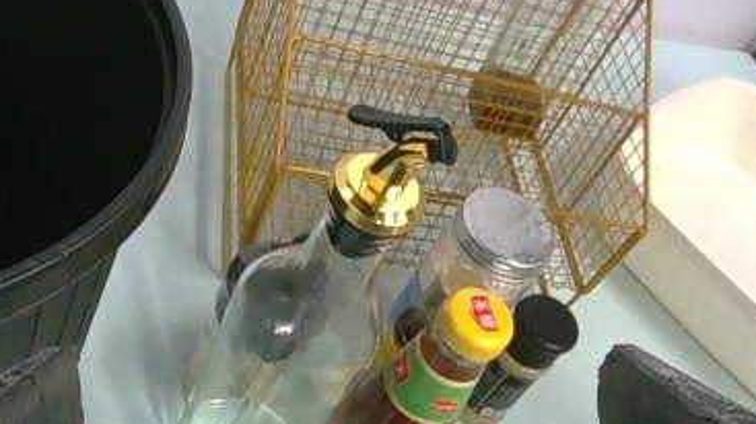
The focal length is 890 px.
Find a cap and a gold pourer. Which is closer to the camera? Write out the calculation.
Cap: at (472, 315), depth ~ 38.7 cm
Gold pourer: at (375, 180), depth ~ 31.0 cm
Depths: 31.0 < 38.7
Closer: gold pourer
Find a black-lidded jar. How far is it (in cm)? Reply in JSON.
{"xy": [544, 326], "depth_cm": 52.0}
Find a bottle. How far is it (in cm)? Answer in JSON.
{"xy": [394, 418], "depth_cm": 42.9}
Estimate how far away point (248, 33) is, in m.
0.686
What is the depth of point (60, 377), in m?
0.137
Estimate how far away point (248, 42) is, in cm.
68.3
